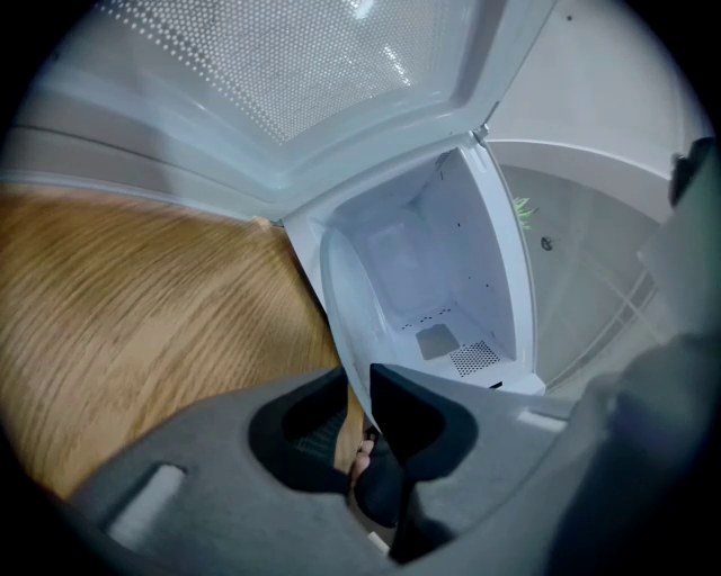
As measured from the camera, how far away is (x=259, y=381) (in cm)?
9.5

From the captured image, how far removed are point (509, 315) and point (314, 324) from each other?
0.785 ft

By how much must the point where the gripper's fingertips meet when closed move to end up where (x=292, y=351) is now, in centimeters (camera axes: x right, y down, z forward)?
(-6.7, 0.6, 2.8)

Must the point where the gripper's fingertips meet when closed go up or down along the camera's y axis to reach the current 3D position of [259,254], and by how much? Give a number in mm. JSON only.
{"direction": "up", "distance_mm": 82}

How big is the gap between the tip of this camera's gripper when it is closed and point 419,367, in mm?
206

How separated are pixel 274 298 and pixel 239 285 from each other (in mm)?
37

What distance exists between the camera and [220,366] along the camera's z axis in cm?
7.5

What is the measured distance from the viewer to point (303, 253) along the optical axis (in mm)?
173

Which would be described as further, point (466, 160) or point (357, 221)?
point (357, 221)

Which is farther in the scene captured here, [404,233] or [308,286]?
[404,233]

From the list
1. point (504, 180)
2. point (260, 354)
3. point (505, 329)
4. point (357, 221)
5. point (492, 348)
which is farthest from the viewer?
point (357, 221)

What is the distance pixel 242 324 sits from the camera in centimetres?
10.3

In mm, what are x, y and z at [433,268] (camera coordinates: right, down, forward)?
(184, -41, 406)

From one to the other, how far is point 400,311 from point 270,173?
0.42 metres

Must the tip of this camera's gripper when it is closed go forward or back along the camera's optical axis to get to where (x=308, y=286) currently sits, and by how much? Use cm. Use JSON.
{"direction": "forward", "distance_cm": 10.1}

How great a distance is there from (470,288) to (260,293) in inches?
13.59

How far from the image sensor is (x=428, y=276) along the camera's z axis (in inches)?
16.40

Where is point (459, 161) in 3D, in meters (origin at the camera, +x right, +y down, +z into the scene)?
(0.105, -0.131, 0.141)

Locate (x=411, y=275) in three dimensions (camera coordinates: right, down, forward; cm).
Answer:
(13.5, -2.5, 43.0)

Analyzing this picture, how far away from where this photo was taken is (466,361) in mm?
227

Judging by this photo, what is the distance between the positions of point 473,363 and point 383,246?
0.32 metres

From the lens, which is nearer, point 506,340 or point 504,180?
point 504,180

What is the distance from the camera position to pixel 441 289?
414 millimetres

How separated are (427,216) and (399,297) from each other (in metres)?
0.22

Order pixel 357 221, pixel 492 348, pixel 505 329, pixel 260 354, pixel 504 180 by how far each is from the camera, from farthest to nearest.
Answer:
pixel 357 221
pixel 492 348
pixel 505 329
pixel 504 180
pixel 260 354

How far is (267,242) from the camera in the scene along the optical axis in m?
0.17

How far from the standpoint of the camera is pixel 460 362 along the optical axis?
0.764 feet
